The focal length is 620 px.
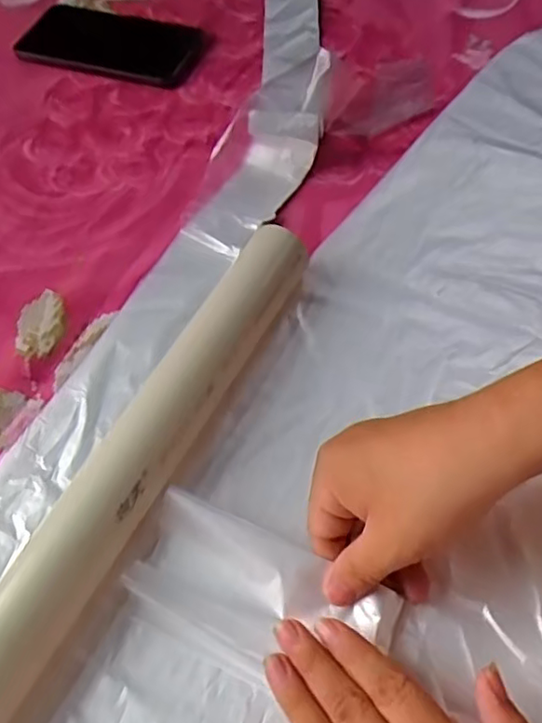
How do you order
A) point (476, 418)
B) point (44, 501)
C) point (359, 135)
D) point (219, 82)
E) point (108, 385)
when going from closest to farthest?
point (476, 418), point (44, 501), point (108, 385), point (359, 135), point (219, 82)

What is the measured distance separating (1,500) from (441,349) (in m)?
0.260

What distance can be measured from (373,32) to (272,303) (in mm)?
323

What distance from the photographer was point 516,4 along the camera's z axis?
0.536 metres

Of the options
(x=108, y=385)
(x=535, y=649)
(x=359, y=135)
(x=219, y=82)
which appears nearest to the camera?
(x=535, y=649)

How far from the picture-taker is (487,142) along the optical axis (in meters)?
0.451

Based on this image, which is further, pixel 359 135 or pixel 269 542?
pixel 359 135

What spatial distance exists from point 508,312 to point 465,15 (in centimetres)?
32.6

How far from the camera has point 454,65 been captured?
505mm

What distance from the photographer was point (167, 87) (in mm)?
523

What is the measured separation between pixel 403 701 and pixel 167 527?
0.137 m

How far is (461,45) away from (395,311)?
289 mm

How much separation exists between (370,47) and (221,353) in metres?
0.343

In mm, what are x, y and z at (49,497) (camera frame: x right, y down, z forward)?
(-119, 73, 339)

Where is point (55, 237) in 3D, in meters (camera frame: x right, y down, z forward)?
(-0.151, -0.087, 0.440)

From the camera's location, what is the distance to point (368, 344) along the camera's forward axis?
0.372 meters

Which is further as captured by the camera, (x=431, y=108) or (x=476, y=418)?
(x=431, y=108)

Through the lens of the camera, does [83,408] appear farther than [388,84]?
No

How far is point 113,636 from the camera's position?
299 millimetres

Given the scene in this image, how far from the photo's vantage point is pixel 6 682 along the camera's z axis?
274 millimetres

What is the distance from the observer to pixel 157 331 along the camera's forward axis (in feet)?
1.290

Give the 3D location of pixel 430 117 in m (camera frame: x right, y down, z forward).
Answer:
(0.124, -0.190, 0.480)

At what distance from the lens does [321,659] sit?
0.867 ft
